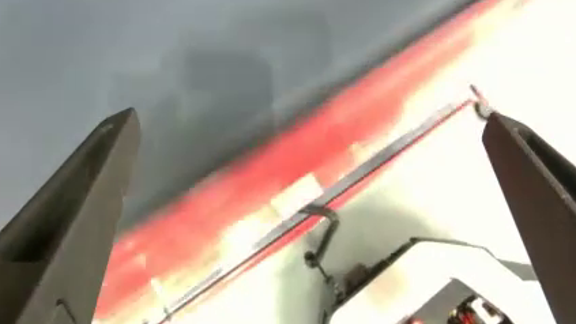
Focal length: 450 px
Prompt: How far back from the lens is the point at (83, 56) (cm)?
Response: approximately 20 cm

Prompt: what depth is the point at (405, 202) at
Use cm.
Response: approximately 115 cm

Prompt: Range to the point at (463, 285) (cm)?
Response: approximately 87 cm

Prompt: Tell me the distance from the viewpoint to the point at (52, 283). Use cm.
Response: approximately 8 cm

Prompt: Report the point-to-point distance between the point at (83, 56) and the point at (405, 202). Use cm.
Response: approximately 104 cm

Prompt: Straight-line distance, the point at (305, 298) to the point at (463, 285) (cm)?
Response: approximately 37 cm

